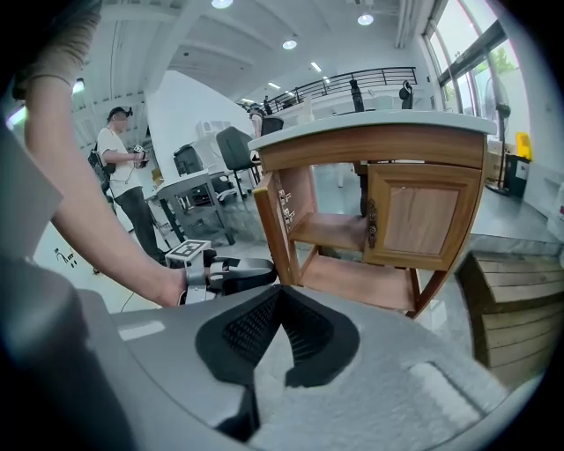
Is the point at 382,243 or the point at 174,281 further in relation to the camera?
the point at 382,243

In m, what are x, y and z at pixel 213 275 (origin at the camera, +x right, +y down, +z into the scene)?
(-0.100, 0.079, 0.179)

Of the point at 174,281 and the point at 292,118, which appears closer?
the point at 174,281

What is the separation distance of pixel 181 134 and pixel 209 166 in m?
1.656

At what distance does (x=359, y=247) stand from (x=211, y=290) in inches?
15.05

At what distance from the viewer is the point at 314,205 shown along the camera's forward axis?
2.334ft

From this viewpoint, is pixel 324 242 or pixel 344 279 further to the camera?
pixel 344 279

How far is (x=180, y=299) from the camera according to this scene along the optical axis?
0.483ft

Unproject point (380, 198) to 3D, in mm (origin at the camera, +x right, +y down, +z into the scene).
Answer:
(227, -55, 263)

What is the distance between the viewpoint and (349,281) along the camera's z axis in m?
0.562

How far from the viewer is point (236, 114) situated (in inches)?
127.84

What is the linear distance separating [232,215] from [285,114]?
542.0cm

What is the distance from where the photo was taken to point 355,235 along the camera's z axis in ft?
1.331

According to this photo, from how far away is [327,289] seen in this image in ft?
1.845

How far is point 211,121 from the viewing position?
2666 millimetres

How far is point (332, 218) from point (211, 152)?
158.3 cm

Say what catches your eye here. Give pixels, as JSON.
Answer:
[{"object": "brown wooden sink cabinet", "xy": [423, 216]}]

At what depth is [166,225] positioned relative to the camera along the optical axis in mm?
1738
